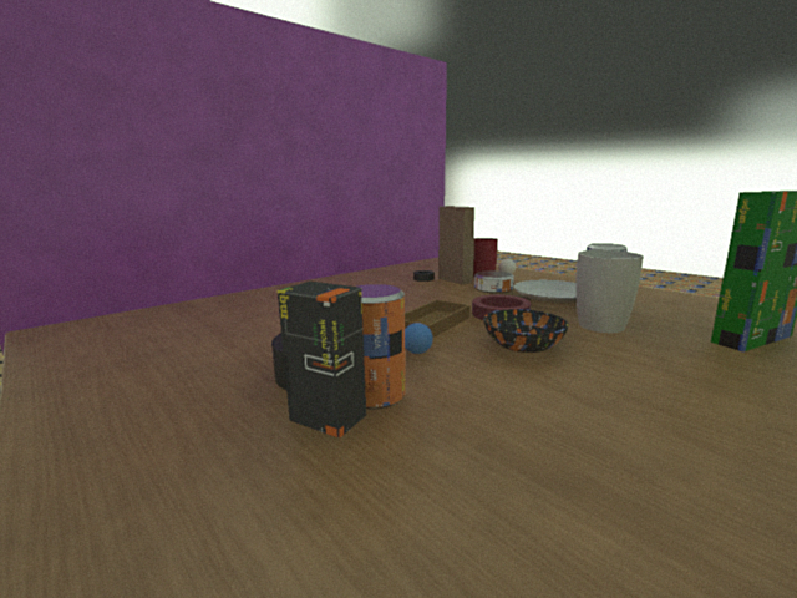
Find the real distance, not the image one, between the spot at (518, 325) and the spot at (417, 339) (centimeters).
19 centimetres
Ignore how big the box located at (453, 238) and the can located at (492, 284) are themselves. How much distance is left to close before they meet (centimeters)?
3 centimetres
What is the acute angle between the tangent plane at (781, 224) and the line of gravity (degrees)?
0°
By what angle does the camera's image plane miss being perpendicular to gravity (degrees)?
75°
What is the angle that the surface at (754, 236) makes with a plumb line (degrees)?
0°
